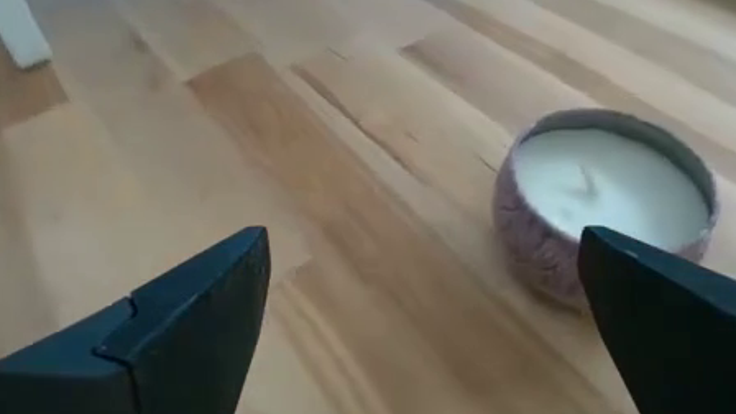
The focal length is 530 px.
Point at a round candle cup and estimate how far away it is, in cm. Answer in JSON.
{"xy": [598, 170], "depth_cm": 16.4}
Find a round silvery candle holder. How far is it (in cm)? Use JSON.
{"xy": [541, 243], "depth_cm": 14.5}
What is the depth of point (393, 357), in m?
0.154
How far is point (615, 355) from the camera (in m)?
0.094
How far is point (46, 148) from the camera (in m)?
0.217
